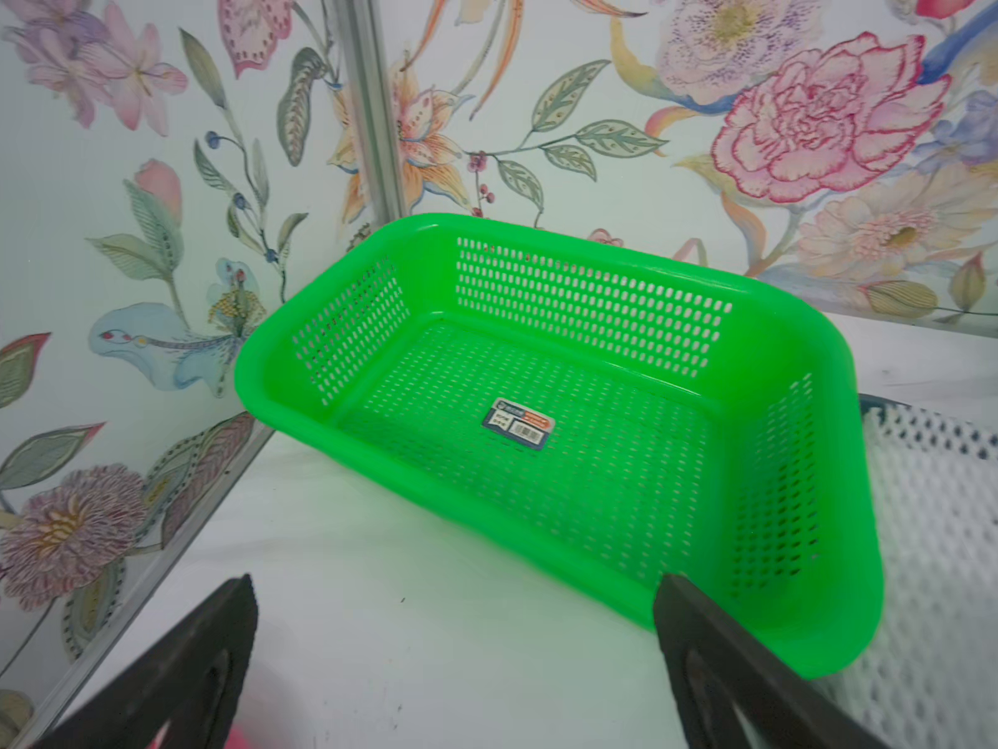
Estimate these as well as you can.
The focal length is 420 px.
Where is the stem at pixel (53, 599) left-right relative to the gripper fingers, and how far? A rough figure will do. Roughly 27 cm to the left for the stem at pixel (53, 599).
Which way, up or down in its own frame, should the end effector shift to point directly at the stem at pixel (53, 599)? For pointing at the stem at pixel (53, 599), the required vertical shift in the end effector's frame is down.
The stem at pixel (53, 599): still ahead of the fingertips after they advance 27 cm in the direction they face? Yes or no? no
